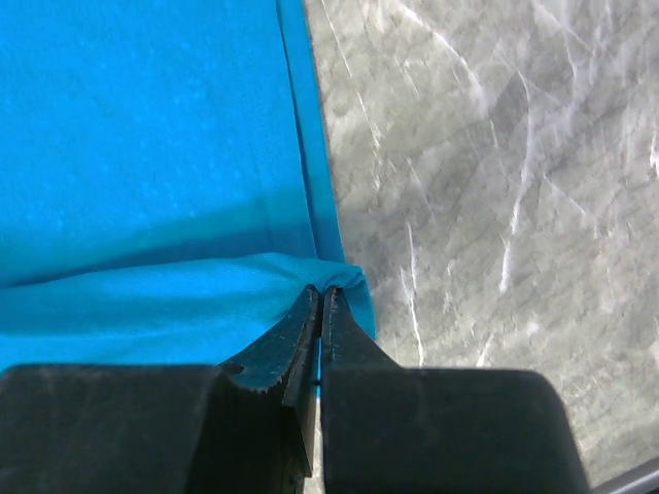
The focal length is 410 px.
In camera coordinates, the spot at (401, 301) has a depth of 195 mm.
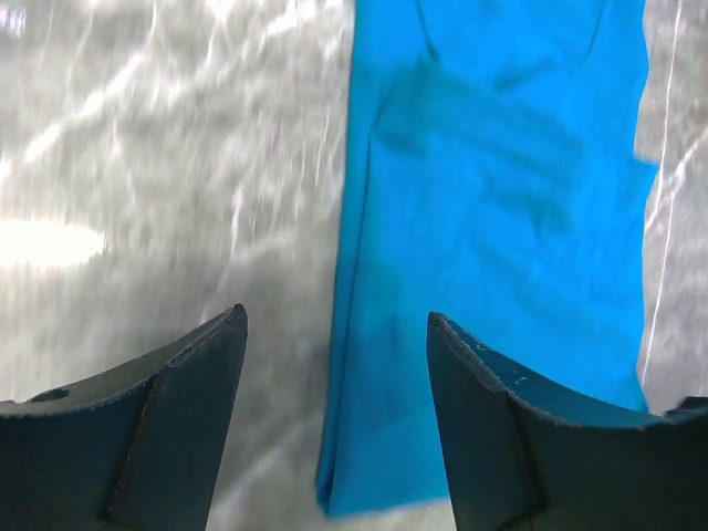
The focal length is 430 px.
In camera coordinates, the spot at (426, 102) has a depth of 201 mm.
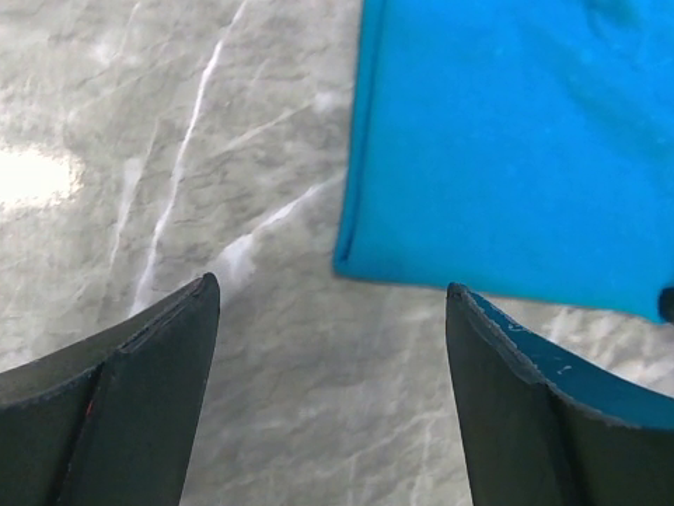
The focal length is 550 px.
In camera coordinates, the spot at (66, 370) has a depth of 86 mm.
